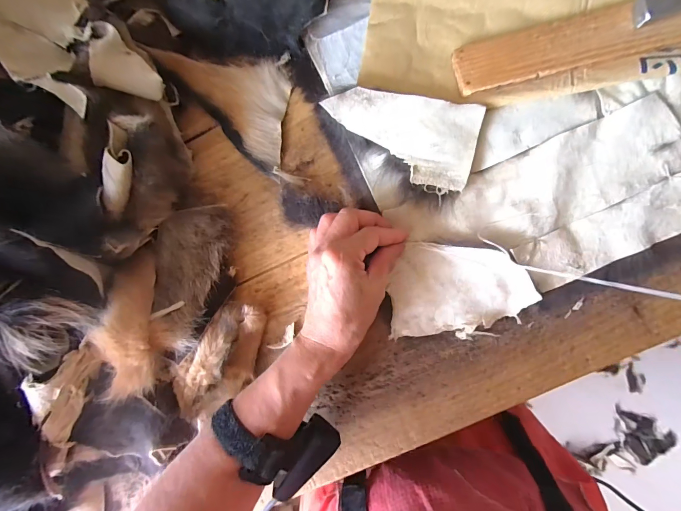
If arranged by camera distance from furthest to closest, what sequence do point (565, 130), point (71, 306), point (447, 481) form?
point (447, 481) → point (565, 130) → point (71, 306)

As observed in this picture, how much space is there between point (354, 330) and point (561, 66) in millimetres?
295

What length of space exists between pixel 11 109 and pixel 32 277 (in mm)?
175

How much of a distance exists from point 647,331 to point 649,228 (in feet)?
0.29

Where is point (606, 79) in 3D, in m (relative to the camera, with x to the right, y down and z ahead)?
(0.235, -0.156, 0.294)

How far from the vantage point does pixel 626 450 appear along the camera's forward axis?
1005 mm

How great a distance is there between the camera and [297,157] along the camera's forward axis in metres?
0.35

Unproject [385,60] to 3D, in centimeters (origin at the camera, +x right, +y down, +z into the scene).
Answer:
(4.4, -18.8, 32.1)

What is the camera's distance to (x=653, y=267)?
289 mm

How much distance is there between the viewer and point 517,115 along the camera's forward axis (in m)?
0.31

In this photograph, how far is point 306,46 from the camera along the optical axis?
342 mm

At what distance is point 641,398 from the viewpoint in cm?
101.8

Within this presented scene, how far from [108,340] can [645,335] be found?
0.47 metres

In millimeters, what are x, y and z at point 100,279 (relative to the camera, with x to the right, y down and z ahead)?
(-227, 23, 314)

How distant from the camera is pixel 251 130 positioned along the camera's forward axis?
13.75 inches

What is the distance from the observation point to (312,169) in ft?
1.14

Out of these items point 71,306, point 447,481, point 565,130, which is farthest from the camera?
point 447,481

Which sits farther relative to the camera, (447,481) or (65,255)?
(447,481)

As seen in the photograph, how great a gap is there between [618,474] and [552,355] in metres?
1.12

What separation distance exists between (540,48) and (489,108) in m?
0.06

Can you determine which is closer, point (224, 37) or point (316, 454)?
point (316, 454)

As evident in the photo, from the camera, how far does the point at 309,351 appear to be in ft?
0.87
